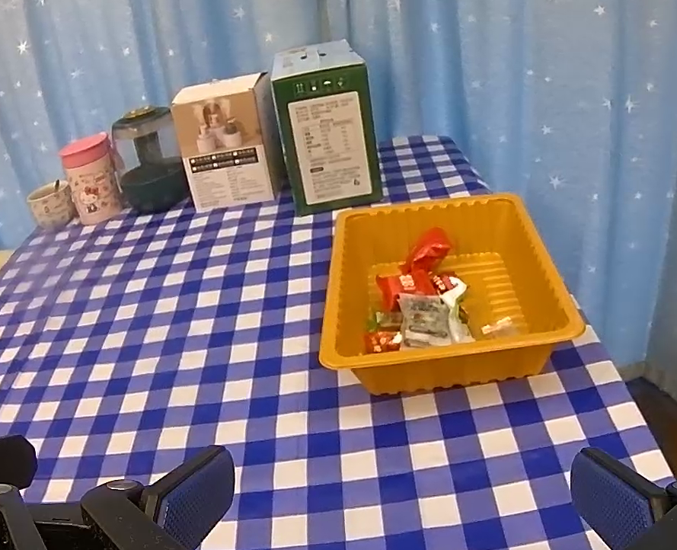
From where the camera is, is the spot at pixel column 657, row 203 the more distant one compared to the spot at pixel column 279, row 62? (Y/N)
Y
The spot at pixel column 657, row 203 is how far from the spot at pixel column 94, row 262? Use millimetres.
1060 mm
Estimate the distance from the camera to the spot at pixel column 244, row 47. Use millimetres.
1078 mm
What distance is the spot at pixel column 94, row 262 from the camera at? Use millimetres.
801 mm
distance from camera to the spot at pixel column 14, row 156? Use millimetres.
1344 mm
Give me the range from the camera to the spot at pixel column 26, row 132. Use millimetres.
1245 mm
